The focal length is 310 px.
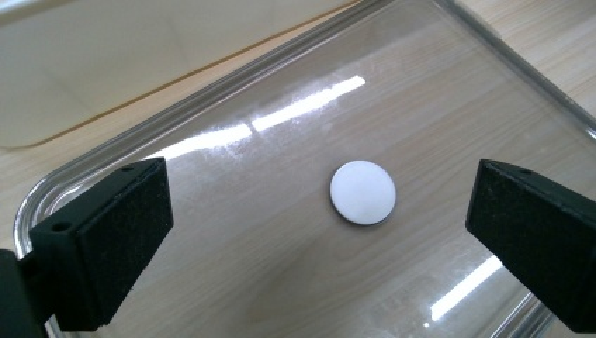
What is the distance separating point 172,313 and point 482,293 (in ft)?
0.503

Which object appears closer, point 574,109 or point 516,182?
point 516,182

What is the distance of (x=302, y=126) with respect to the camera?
181 millimetres

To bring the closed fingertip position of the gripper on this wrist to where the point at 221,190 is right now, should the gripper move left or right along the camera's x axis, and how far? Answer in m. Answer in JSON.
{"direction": "left", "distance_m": 0.051}

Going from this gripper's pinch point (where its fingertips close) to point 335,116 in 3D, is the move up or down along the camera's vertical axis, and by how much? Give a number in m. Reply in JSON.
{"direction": "up", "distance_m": 0.034}

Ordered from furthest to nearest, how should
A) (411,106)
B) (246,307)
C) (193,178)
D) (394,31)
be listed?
1. (394,31)
2. (411,106)
3. (193,178)
4. (246,307)

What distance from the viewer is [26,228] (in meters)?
0.151

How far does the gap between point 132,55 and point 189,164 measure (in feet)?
0.197

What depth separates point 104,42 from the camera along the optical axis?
5.25 inches

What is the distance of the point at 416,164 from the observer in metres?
0.177

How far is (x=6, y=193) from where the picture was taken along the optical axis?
0.513ft

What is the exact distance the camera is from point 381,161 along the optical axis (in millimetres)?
176

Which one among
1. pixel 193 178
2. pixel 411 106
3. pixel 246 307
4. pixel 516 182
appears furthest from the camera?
pixel 411 106

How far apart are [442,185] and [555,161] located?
0.076 meters

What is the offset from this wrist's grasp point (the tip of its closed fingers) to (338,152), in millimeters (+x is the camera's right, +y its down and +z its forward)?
(13, -11, 65)

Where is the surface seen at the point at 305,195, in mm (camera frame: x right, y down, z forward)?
(4, 14, 166)

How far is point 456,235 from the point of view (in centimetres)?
16.3

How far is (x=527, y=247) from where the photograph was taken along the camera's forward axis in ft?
0.239

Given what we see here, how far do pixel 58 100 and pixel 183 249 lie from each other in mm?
94

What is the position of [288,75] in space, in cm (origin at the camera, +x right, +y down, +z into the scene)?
(-0.6, -5.9, 19.2)

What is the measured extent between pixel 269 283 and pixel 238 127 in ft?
0.287

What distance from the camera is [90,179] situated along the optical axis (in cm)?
16.2

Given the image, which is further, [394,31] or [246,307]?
[394,31]

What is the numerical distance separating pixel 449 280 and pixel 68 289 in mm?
159

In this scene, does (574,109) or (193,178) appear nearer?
(193,178)

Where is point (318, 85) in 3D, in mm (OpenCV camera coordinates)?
(13, -53, 191)

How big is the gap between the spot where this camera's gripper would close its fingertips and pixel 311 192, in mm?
56
